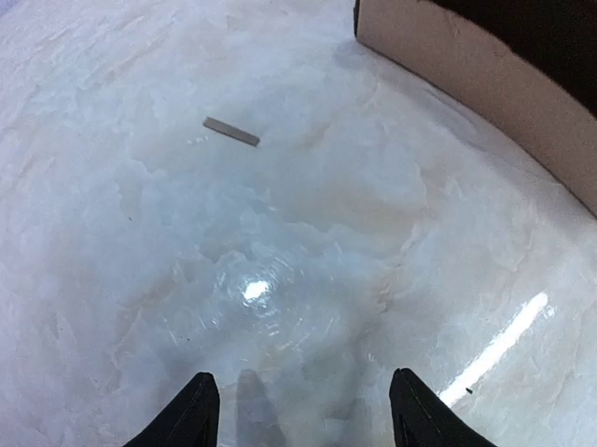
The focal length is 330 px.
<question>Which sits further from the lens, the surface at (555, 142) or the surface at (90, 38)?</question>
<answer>surface at (90, 38)</answer>
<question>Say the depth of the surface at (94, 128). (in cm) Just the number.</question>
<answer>15.9</answer>
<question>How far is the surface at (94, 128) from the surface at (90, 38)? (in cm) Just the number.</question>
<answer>10.1</answer>
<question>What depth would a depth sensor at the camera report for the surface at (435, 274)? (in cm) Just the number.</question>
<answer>12.5</answer>
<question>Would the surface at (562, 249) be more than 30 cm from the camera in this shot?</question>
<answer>No</answer>
